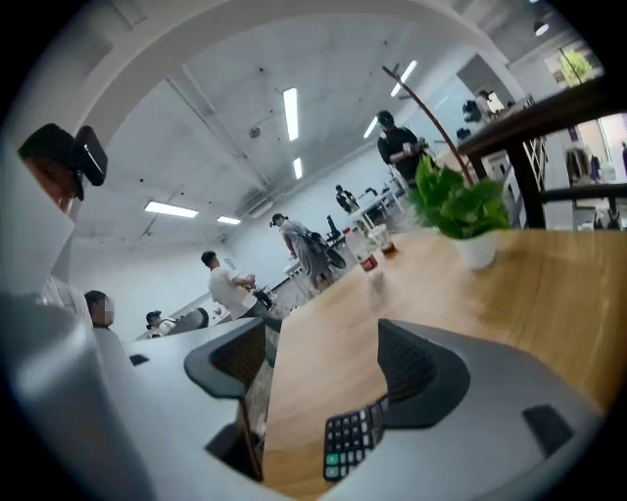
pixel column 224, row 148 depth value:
93 inches
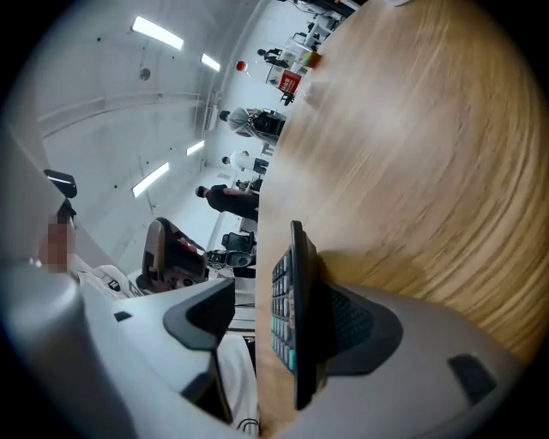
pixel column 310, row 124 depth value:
10 inches
